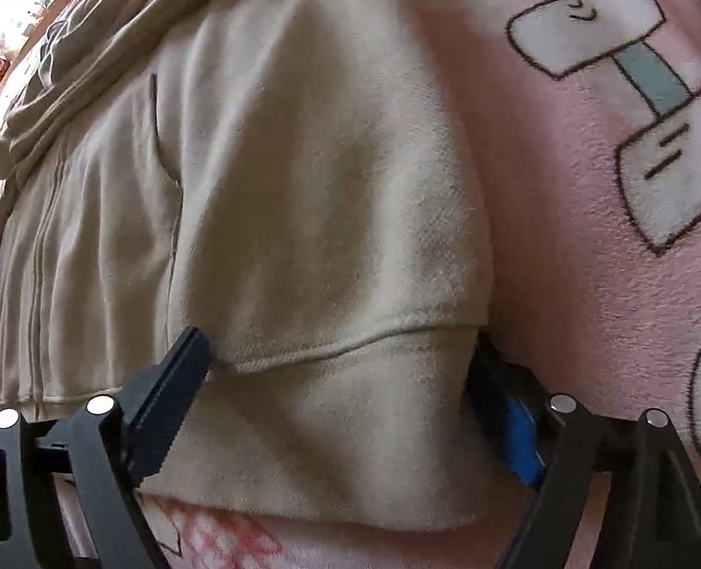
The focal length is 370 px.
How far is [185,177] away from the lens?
15.0 cm

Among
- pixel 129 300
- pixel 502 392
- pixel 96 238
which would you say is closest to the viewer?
pixel 502 392

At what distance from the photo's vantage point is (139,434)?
0.068 metres

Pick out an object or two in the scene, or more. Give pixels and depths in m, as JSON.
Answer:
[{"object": "large cream hoodie", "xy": [308, 174], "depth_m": 0.123}]

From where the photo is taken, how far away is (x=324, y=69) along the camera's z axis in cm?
12.7

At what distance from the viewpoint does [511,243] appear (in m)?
0.098

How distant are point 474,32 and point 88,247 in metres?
0.237

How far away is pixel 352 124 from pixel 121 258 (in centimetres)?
13.9

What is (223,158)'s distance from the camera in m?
0.130

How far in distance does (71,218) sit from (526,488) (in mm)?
297

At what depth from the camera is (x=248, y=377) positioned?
0.393ft

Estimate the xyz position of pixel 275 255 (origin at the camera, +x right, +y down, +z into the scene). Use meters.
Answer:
(-0.025, -0.009, 0.122)

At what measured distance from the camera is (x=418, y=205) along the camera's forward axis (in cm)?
9.7

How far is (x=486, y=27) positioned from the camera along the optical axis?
110mm

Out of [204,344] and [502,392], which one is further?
[204,344]

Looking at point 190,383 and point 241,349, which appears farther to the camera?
point 241,349

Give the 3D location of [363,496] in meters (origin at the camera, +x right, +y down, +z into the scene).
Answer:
(0.005, 0.063, 0.096)

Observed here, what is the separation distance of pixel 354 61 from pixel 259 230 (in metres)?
0.073
